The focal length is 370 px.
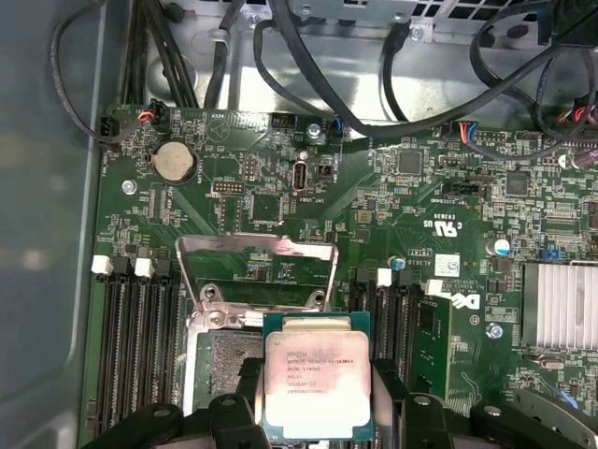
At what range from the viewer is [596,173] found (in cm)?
19.7

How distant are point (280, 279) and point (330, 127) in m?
0.084

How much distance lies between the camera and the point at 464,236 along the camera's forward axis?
19.4 centimetres

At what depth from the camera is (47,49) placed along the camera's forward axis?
0.151m

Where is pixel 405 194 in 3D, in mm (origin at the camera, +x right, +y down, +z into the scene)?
(57, -18, 195)

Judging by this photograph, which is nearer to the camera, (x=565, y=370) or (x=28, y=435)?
(x=28, y=435)

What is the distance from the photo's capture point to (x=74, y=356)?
183 millimetres

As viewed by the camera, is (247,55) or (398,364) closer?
(398,364)

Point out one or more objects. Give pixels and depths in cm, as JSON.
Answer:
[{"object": "cpu", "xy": [318, 383], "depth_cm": 15.1}]

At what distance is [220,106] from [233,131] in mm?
26

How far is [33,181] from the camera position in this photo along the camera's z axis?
14.8cm

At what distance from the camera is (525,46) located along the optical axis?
0.707ft

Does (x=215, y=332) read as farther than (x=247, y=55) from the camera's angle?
No

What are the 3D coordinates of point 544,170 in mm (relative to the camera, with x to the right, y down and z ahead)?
(133, -31, 197)

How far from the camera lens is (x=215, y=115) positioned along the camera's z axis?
0.643ft

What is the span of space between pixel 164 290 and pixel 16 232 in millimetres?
69

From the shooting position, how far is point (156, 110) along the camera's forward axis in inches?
7.05

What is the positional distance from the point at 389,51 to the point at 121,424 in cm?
20.8
